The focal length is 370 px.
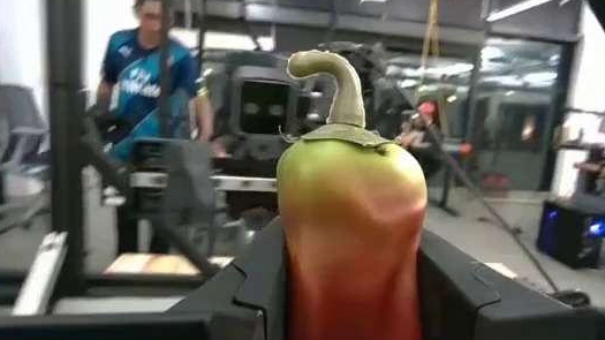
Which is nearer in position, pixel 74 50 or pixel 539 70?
pixel 74 50

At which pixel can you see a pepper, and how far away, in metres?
(352, 244), 0.077 metres

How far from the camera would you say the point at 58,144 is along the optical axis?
48.8 centimetres

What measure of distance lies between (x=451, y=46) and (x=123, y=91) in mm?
3822

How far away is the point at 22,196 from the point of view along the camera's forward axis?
138.88 inches

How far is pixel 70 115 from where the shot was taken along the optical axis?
0.491 meters

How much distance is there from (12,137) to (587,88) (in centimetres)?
561.0

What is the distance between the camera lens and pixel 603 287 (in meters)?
2.526

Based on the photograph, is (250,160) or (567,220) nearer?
(250,160)

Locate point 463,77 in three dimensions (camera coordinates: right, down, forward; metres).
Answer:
(1.900, -1.084, 4.334)

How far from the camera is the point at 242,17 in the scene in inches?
147.08

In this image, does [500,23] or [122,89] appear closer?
[122,89]

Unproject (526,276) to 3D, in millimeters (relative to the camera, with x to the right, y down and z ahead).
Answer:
(1643, 778, 2673)

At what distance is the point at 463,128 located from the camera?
4.449m

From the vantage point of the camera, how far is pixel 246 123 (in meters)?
0.289

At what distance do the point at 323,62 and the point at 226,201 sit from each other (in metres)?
0.190

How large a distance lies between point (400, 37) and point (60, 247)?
168.14 inches

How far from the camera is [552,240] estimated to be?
302.9 cm
